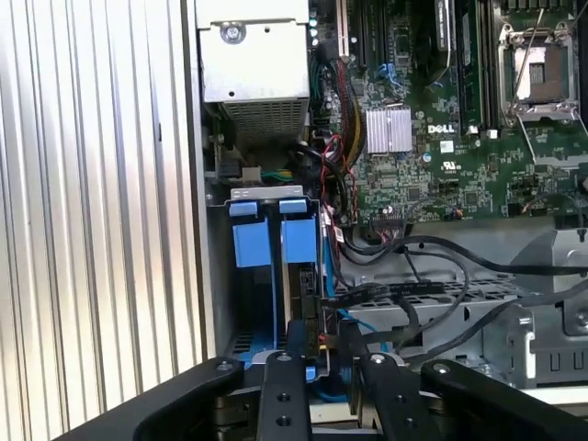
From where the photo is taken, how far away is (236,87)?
0.21 m

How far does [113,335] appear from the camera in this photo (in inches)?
14.61

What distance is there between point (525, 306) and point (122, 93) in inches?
15.98

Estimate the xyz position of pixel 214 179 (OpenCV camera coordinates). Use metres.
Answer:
(-0.050, -0.029, 0.233)

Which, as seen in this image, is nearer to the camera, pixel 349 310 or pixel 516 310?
pixel 516 310

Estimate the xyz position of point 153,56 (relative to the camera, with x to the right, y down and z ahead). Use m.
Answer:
(-0.144, -0.175, 0.373)

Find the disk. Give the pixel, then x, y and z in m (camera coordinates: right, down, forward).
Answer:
(305,303), at (0.008, 0.048, 0.225)

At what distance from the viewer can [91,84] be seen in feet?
1.21

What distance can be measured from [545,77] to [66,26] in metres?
0.49

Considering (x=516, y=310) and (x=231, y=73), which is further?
(x=516, y=310)

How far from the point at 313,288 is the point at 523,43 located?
33.6cm

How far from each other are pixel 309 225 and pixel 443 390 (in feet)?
0.48

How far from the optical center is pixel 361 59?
0.35m

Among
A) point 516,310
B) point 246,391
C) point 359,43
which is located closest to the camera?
point 246,391

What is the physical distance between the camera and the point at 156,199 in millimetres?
374

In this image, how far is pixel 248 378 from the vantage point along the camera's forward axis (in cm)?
9.6

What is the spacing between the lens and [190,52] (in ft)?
0.68

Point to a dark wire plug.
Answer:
(314,328)

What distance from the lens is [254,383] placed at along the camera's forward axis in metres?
0.09
